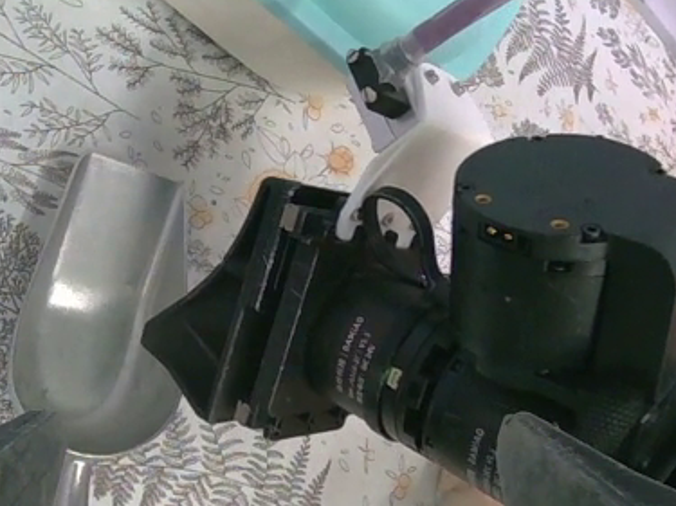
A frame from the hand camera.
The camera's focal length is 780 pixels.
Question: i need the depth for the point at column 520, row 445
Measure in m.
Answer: 0.138m

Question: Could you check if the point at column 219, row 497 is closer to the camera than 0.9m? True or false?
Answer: true

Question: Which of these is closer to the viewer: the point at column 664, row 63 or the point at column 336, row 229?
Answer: the point at column 336, row 229

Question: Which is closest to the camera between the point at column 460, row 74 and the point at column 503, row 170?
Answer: the point at column 503, row 170

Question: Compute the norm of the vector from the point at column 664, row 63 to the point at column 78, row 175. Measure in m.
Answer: 0.571m

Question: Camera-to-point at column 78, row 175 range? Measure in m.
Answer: 0.349m

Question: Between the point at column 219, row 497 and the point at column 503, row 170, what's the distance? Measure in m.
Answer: 0.260m

